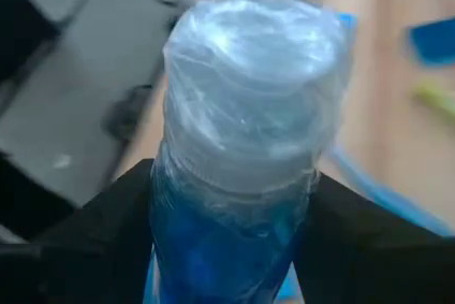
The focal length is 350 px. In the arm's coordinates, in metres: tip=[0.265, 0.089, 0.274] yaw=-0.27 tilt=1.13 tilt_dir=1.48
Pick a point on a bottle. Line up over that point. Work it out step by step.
Bottle: pixel (258, 53)
Going straight down, the gripper lands at: (216, 171)
Gap right in the image ≈ 0.022 m
Gap up in the image ≈ -0.001 m
Image right, in the arm's axes = (cos(yaw), sin(yaw)) = (cos(-0.27), sin(-0.27)) = (0.964, -0.267)
Image up, in the arm's axes = (-sin(yaw), cos(yaw)) = (0.267, 0.964)
Move = gap right × image right + gap up × image up = 0.022 × (0.964, -0.267) + (-0.001) × (0.267, 0.964) = (0.021, -0.007) m
Target = tip + move = (0.265, 0.089) + (0.021, -0.007) = (0.286, 0.082) m
Distance to move = √(0.021² + (-0.007)²) = 0.022 m
Lined up to begin with (within 0.02 m)? 0.022 ≥ 0.02, so no
